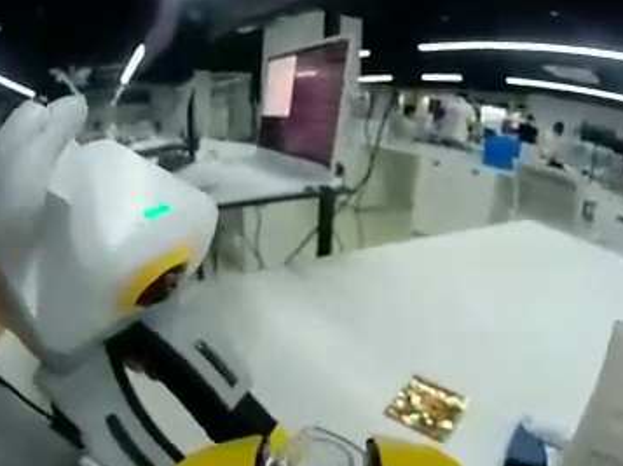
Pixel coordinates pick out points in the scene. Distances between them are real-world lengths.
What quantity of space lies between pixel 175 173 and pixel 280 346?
453 millimetres

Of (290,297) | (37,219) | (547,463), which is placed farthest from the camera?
(290,297)

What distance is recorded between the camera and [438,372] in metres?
0.35

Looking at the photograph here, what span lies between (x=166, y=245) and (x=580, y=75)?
5609 mm

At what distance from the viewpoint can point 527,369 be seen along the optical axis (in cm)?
34.3

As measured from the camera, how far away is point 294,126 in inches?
27.24

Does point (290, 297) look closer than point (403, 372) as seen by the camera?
No

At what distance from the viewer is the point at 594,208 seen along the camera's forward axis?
1769 mm

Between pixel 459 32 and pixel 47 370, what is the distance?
5507 mm

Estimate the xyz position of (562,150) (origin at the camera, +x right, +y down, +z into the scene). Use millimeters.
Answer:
(3390, -1230, 4141)

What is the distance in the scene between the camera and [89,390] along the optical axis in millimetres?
113

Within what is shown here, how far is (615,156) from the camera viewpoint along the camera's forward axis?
137.50 inches

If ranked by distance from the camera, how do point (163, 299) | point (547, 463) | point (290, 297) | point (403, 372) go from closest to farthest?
point (163, 299) < point (547, 463) < point (403, 372) < point (290, 297)

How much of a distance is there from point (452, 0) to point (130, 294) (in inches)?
192.86

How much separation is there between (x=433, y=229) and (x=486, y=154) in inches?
29.82

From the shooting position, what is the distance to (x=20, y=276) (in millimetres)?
87

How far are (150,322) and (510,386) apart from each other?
1.129ft

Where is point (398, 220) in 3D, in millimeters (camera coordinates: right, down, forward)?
(822, -125, 3449)

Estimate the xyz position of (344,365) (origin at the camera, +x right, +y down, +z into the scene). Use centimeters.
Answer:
(3.4, 13.5, 36.0)

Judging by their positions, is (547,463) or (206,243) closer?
(206,243)

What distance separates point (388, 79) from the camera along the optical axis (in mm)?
4835

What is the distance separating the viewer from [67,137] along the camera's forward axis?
0.316 feet
